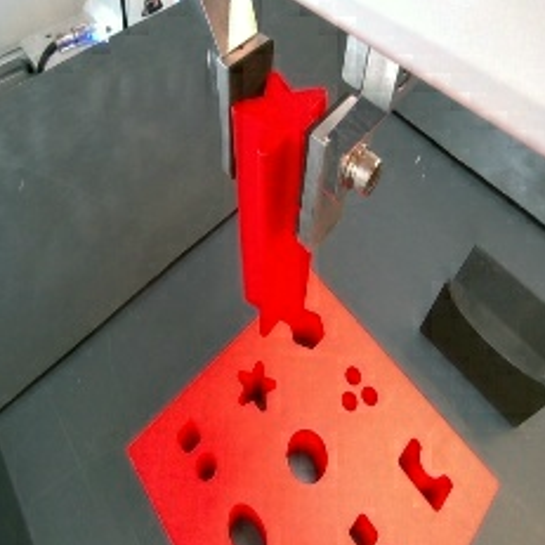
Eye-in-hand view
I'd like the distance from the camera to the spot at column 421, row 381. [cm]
About 41.7 centimeters
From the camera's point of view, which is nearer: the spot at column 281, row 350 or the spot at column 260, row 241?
The spot at column 260, row 241
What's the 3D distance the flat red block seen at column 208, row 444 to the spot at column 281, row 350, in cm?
About 9.7 centimeters
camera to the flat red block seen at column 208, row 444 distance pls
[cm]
About 32.6 centimeters
